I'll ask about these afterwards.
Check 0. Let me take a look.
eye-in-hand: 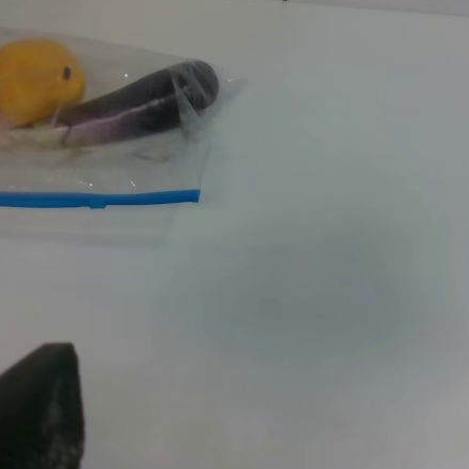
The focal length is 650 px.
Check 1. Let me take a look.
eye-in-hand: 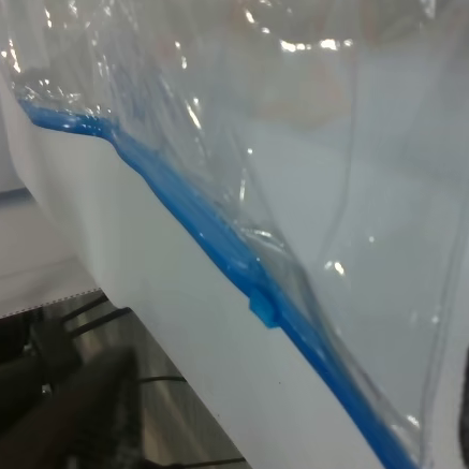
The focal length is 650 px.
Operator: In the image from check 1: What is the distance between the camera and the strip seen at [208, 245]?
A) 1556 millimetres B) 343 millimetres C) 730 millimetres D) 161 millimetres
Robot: B) 343 millimetres
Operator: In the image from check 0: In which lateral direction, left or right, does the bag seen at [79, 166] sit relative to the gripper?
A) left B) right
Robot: A) left
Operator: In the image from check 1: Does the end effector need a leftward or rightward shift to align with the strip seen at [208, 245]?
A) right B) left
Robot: B) left
